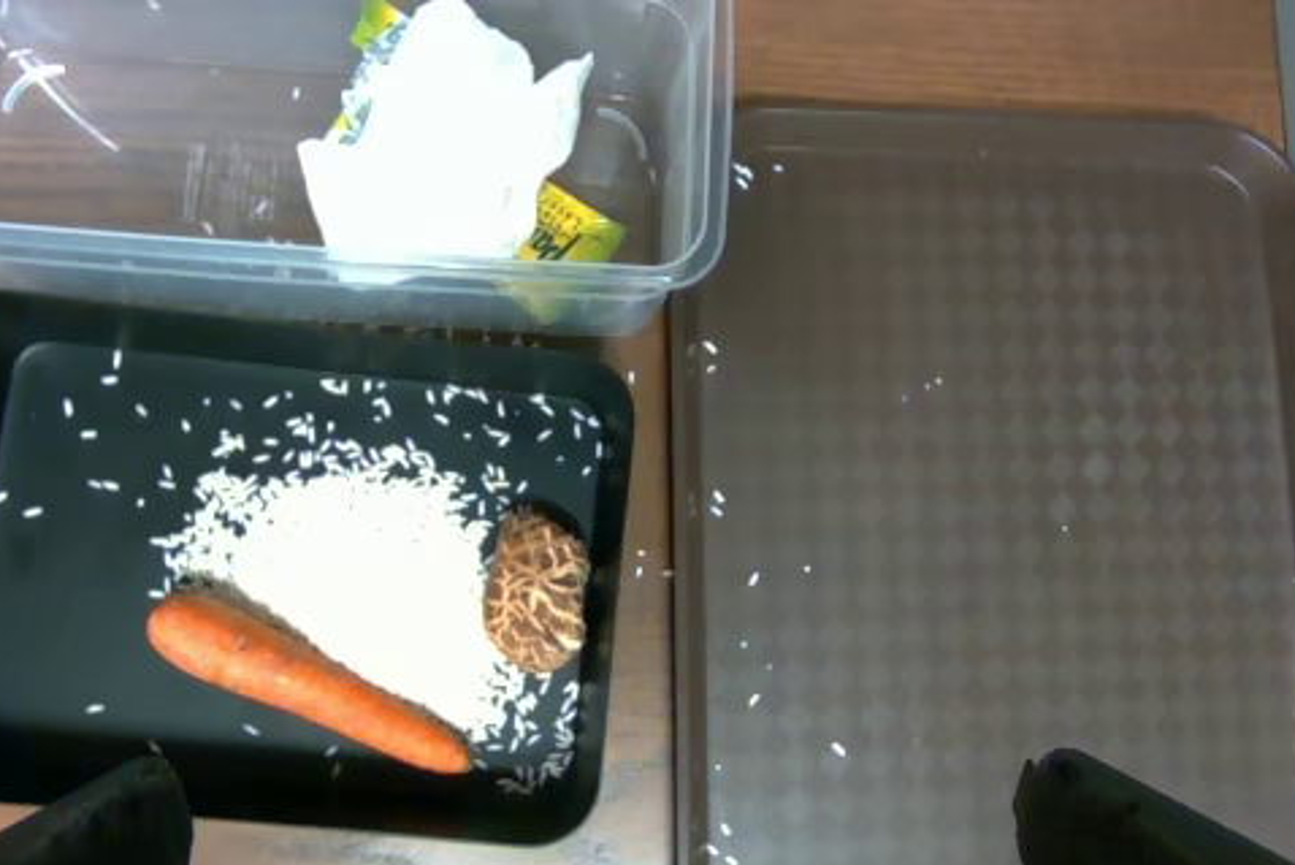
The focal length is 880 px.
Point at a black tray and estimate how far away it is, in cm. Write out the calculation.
Pixel: (6, 638)
Edge pixels: (218, 815), (265, 326)
Apparent size = √((265 − 218)² + (815 − 326)²) = 491 px
Physical size ≈ 19.8 cm
Distance from the camera = focal length × physical size ÷ apparent size = 880 × 19.8 ÷ 491 = 35.5 cm
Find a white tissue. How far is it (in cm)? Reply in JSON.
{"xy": [421, 191], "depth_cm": 34.2}
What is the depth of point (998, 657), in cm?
37.9
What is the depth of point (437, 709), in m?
0.358
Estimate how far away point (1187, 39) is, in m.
0.424
